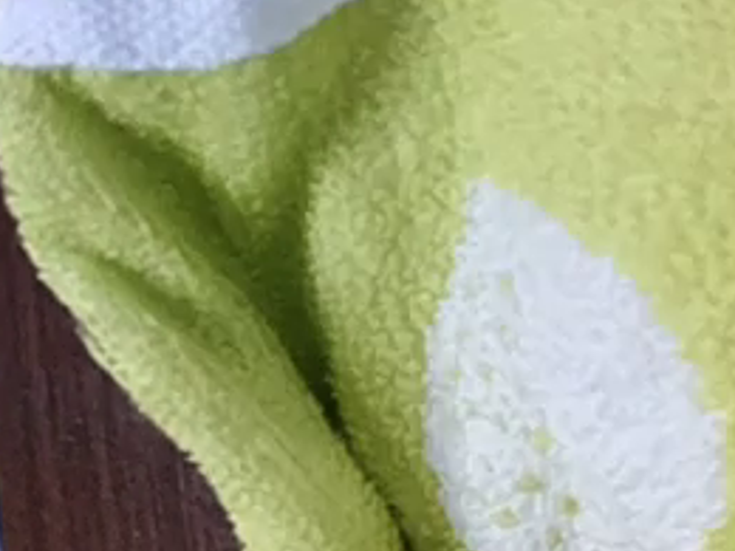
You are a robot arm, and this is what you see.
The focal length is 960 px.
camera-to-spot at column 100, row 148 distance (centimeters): 8
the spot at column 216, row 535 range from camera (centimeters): 13
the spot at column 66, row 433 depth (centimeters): 15
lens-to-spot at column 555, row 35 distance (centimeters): 7
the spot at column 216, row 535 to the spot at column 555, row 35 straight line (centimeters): 9
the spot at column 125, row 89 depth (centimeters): 8
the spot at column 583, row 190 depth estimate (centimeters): 7
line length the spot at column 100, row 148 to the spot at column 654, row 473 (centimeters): 5
